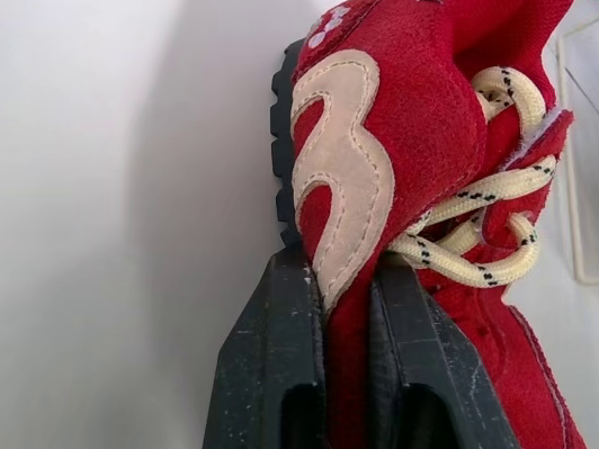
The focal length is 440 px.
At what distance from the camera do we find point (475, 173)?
83 mm

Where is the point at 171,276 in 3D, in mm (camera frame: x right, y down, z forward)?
(-27, 11, 95)

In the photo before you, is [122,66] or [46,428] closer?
[46,428]

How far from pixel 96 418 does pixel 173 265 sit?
0.033 m

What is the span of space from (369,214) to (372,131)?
0.051 ft

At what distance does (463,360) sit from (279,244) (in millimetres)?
57

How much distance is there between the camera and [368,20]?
0.308 feet

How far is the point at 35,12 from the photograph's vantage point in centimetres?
9.1

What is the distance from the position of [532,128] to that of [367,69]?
1.49 inches

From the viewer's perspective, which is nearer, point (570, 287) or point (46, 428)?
point (46, 428)

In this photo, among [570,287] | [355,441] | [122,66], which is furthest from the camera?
[570,287]

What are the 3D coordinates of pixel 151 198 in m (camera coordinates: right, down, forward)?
(-0.032, -0.006, 0.097)

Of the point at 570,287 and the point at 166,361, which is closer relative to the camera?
the point at 166,361

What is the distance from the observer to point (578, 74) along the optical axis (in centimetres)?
32.2

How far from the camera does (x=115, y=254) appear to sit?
0.293ft

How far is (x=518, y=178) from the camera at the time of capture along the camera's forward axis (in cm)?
8.8

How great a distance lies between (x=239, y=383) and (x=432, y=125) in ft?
0.172

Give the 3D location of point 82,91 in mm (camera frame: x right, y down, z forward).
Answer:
(-47, -29, 94)

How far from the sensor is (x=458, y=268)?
0.085 meters

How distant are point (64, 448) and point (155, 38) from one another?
0.300 ft

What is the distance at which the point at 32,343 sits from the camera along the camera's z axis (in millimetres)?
77

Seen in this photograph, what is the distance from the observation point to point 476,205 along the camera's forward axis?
87 millimetres

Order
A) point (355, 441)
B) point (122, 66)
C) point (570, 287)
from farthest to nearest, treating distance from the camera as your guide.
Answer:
point (570, 287) → point (122, 66) → point (355, 441)
